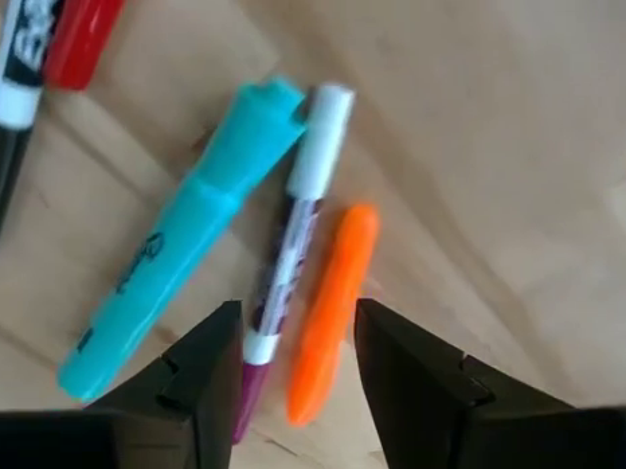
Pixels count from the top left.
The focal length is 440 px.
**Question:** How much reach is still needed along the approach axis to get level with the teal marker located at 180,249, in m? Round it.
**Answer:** 0.02 m.

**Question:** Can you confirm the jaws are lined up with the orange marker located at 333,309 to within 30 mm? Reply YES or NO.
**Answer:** YES.

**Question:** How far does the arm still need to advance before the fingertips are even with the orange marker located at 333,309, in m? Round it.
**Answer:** 0.03 m.

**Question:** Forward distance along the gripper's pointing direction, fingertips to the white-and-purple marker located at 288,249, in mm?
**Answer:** 25 mm.

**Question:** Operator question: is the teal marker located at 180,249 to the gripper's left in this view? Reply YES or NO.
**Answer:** YES.

